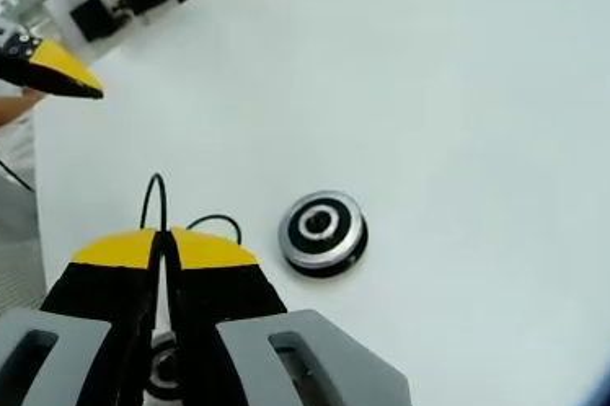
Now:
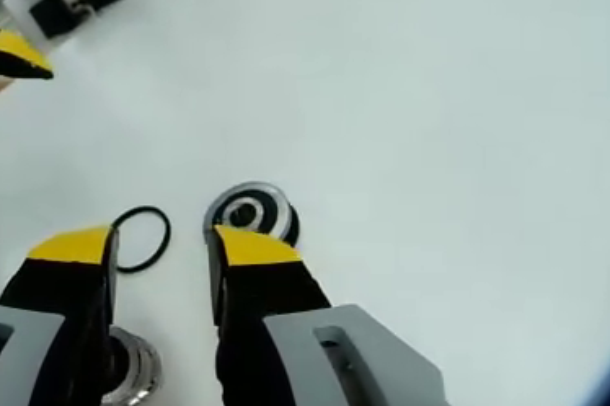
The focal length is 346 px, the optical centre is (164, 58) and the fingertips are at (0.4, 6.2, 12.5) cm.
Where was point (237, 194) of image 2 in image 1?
[312, 202]
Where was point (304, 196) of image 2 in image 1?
[371, 206]
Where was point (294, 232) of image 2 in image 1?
[363, 242]
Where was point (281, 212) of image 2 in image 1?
[354, 221]
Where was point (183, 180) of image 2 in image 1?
[251, 188]
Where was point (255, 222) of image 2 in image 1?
[329, 230]
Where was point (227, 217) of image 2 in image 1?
[303, 224]
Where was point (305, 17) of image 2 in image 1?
[361, 30]
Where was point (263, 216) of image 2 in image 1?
[337, 224]
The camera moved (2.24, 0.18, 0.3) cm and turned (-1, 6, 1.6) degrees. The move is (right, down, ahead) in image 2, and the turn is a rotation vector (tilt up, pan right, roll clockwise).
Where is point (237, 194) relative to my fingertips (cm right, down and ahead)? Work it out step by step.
Same point in image 1: (312, 202)
Lens distortion: too large to triangulate
Depth ≈ 15.4 cm
Right of the camera ≈ 3.5 cm
Down from the camera ≈ 6.5 cm
Offset = (right, down, depth) − fingertips = (3.5, 6.5, 15.4) − (0.4, 6.2, 12.5) = (3.1, 0.3, 2.9) cm
If I closed now, would that point be between the fingertips? no
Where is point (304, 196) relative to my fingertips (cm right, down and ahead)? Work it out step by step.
Same point in image 1: (371, 206)
Lens distortion: too large to triangulate
Depth ≈ 15.4 cm
Right of the camera ≈ 7.0 cm
Down from the camera ≈ 7.0 cm
Offset = (right, down, depth) − fingertips = (7.0, 7.0, 15.4) − (0.4, 6.2, 12.5) = (6.6, 0.8, 2.9) cm
If I closed now, would that point be between the fingertips? no
